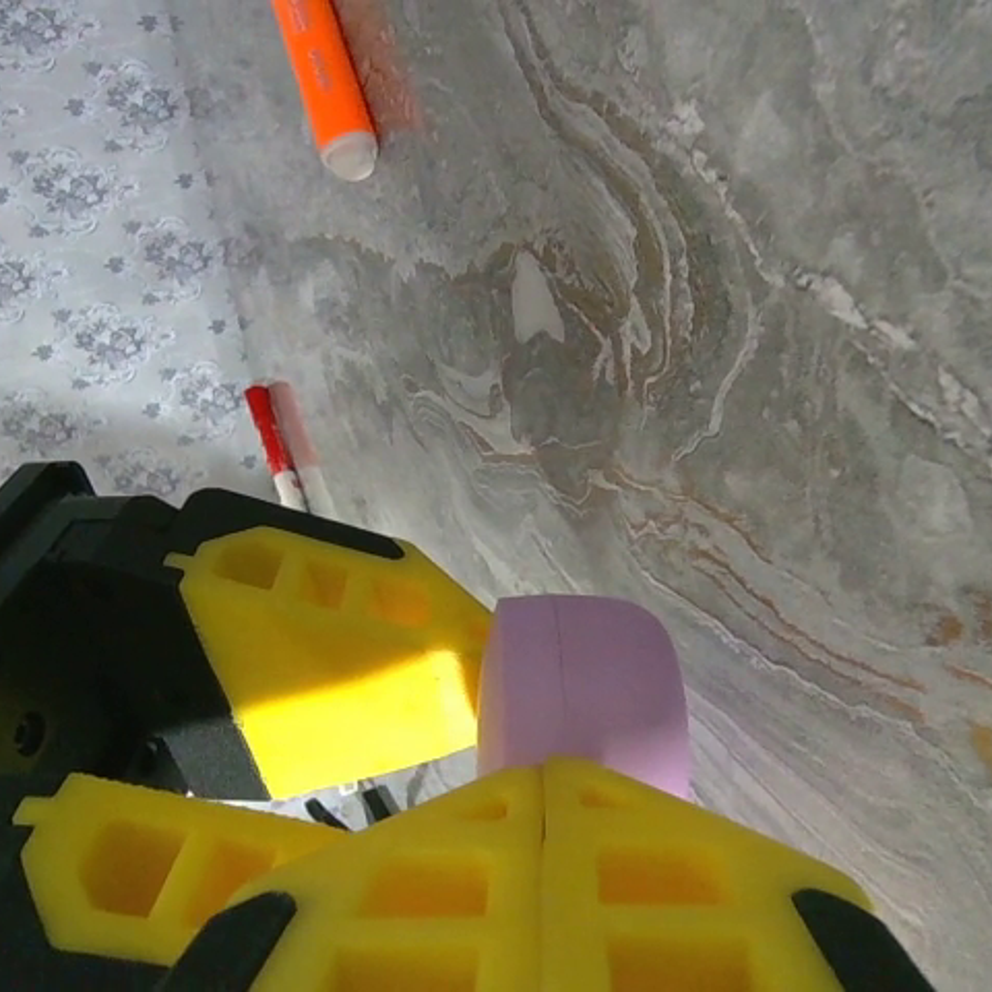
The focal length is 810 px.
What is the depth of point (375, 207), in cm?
23.3
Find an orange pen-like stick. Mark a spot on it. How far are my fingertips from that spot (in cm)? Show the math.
Where the fingertips would meet: pixel (543, 802), depth ≈ 9.3 cm
Orange pen-like stick: pixel (313, 36), depth ≈ 21.5 cm
Ahead = object depth − fingertip depth = 21.5 − 9.3 = 12.2 cm
Right of the fingertips ≈ -6.0 cm
Down from the fingertips ≈ -15.9 cm
Total distance = √(ahead² + right² + down²) = √(12.2² + (-6.0)² + (-15.9)²) = 20.9 cm
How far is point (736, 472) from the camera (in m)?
0.112
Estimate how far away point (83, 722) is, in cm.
13.6
